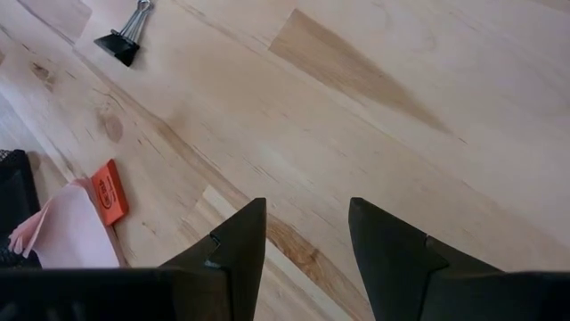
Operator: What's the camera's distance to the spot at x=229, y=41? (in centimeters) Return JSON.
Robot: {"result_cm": 20.3}
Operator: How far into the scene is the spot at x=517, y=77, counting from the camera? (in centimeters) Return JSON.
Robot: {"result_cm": 13.9}
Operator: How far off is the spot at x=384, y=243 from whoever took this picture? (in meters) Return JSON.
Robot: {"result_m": 0.076}
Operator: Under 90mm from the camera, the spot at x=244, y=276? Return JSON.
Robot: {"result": true}
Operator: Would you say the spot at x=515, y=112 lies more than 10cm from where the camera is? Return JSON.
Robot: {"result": true}
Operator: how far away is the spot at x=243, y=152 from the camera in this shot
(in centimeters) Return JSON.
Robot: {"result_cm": 18.8}
